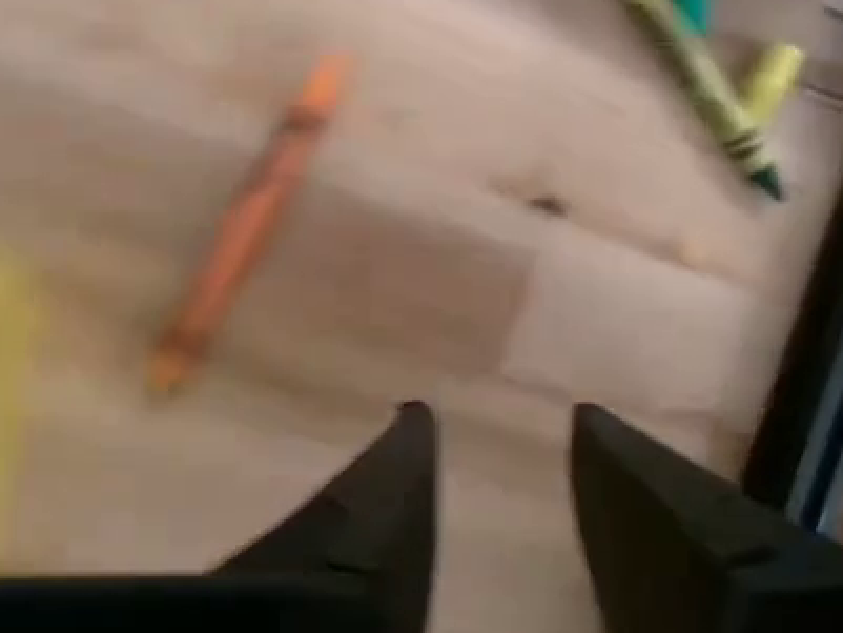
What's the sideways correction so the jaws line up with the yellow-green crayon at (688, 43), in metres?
right by 0.057 metres
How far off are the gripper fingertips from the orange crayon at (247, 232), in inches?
about 3.9 inches
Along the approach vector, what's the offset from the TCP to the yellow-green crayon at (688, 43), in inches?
about 4.4 inches
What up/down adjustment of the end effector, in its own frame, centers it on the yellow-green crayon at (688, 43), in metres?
up by 0.060 metres
